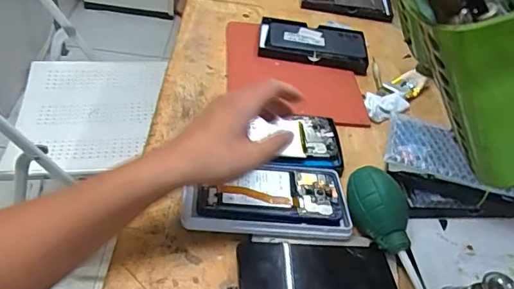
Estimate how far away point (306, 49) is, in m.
0.782
